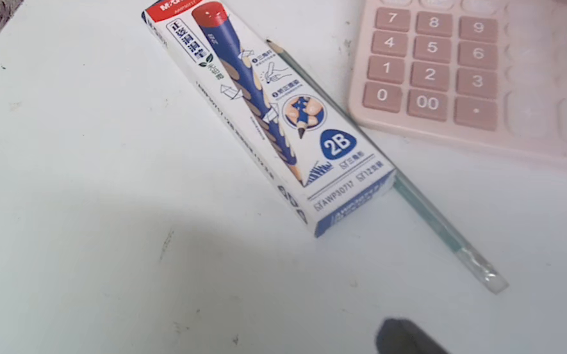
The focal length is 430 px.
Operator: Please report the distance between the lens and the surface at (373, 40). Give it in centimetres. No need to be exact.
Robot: 26 cm
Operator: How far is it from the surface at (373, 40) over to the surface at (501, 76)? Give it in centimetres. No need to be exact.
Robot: 6 cm
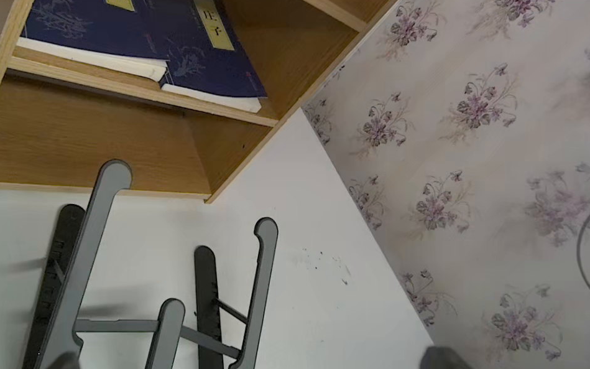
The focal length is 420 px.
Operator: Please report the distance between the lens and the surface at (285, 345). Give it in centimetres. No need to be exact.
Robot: 57 cm
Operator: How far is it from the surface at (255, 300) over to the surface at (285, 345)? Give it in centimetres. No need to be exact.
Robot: 15 cm
